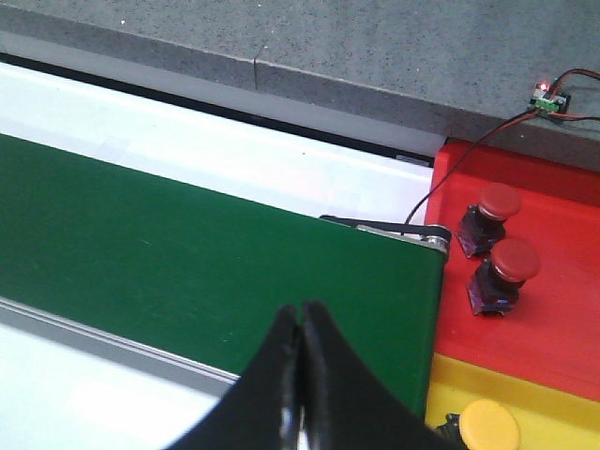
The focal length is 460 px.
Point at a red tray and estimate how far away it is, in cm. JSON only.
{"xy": [547, 342], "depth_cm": 41.1}
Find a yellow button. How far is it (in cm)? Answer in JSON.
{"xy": [488, 427], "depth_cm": 29.4}
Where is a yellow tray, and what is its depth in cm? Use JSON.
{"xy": [557, 421], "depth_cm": 36.9}
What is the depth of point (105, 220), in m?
0.391
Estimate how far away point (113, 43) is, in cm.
53.6
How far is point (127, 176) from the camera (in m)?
0.421
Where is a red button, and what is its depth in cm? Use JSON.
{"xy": [516, 260], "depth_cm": 37.3}
